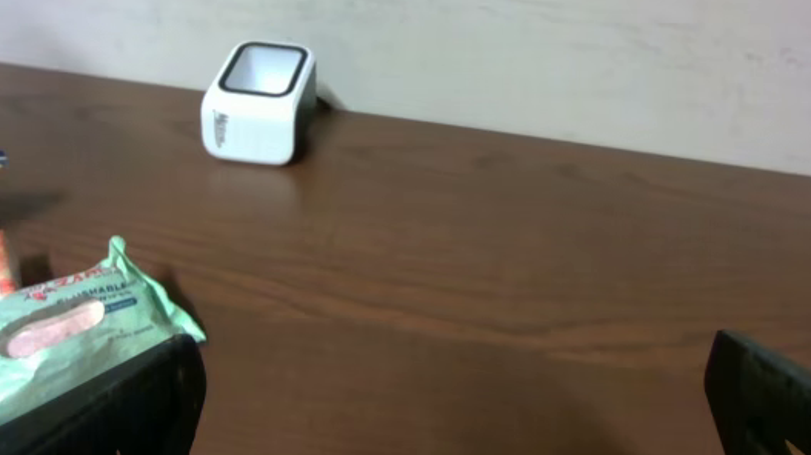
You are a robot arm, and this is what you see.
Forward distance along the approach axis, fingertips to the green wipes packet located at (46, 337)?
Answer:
12.1 cm.
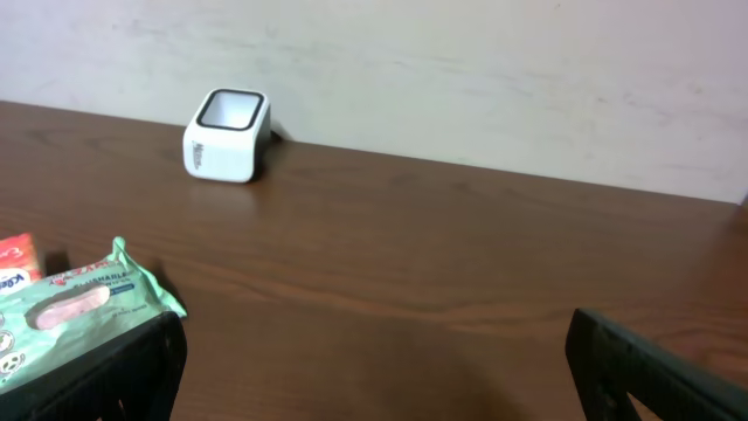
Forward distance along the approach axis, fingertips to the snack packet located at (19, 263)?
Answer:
16.2 cm.
